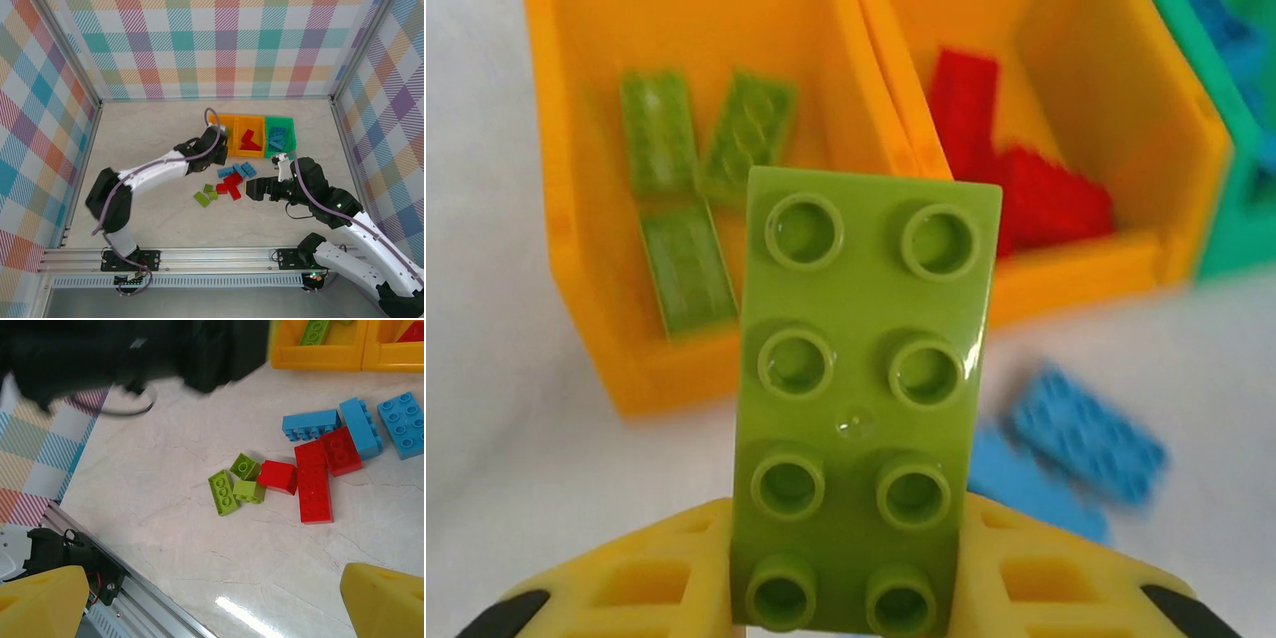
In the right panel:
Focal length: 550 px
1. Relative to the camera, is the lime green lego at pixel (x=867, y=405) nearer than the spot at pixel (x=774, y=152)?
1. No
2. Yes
2. Yes
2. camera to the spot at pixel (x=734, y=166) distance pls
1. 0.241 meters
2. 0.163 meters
1. 0.241 meters
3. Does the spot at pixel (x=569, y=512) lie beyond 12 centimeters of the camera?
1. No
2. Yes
2. Yes
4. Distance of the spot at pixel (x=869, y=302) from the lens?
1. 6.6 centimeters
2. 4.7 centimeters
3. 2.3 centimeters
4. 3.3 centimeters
1. 6.6 centimeters
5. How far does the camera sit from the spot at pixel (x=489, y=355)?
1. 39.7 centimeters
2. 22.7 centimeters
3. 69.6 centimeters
2. 22.7 centimeters
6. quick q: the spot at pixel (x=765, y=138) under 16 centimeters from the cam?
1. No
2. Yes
1. No
